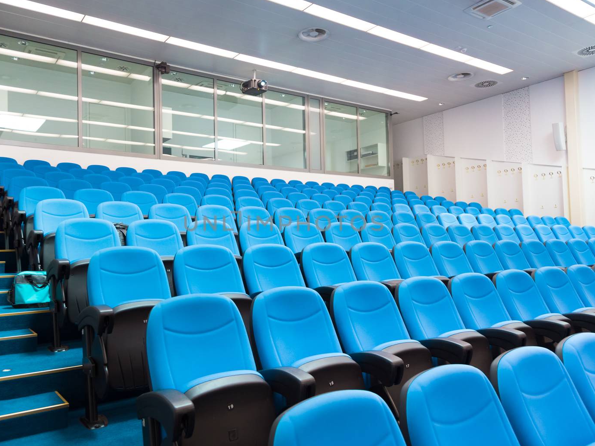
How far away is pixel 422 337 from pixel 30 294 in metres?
2.14

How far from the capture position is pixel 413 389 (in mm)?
1060

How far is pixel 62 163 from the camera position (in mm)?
5493

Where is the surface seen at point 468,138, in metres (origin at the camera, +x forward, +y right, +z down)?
(9.93, 3.66, -1.82)

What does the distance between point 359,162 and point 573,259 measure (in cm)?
581

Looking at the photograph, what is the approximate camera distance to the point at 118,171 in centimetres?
555

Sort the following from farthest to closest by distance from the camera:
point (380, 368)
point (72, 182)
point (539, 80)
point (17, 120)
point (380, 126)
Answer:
point (380, 126) → point (539, 80) → point (17, 120) → point (72, 182) → point (380, 368)

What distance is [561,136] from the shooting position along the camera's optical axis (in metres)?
8.17

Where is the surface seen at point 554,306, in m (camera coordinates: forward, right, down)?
(2.90, 1.60, 0.52)

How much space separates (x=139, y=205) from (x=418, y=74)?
581cm

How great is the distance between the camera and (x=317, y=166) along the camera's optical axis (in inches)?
360

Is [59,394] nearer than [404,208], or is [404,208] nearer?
[59,394]

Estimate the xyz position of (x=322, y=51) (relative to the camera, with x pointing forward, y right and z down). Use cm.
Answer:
(696, 37, -261)

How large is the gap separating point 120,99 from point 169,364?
254 inches

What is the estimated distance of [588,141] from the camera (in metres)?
7.98

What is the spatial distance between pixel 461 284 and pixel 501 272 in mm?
479

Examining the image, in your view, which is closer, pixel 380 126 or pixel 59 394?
pixel 59 394

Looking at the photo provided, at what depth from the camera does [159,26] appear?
6028 millimetres

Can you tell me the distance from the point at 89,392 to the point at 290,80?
7.24 meters

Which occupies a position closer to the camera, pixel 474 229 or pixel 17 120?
pixel 474 229

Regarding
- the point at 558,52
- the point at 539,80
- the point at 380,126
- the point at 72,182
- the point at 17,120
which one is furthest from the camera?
the point at 380,126

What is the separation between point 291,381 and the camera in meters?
1.34

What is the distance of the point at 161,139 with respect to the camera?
721 centimetres
